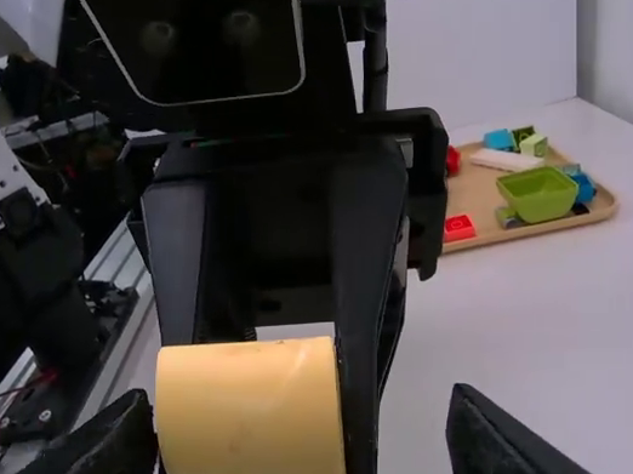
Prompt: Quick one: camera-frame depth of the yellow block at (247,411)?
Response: approximately 3.1 in

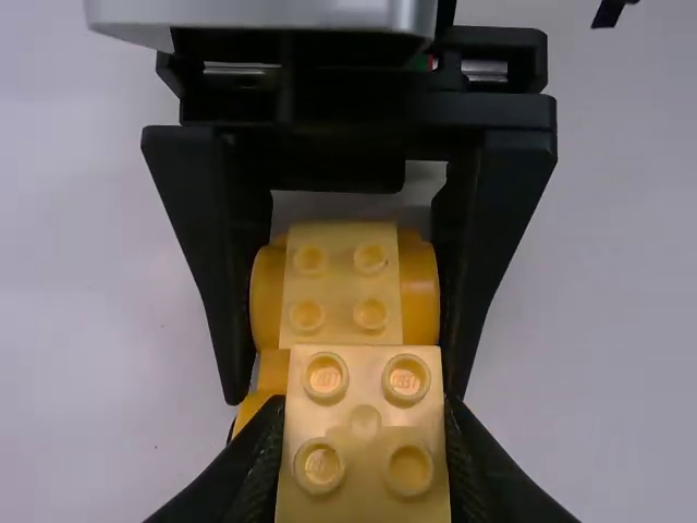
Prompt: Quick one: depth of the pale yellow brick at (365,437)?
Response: approximately 3.3 in

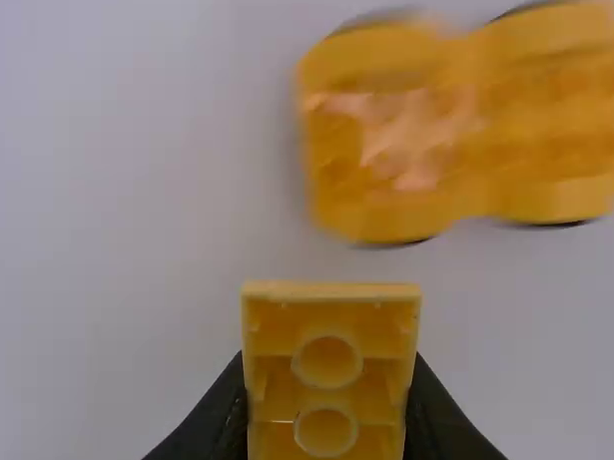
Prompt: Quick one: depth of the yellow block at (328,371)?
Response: approximately 2.9 in

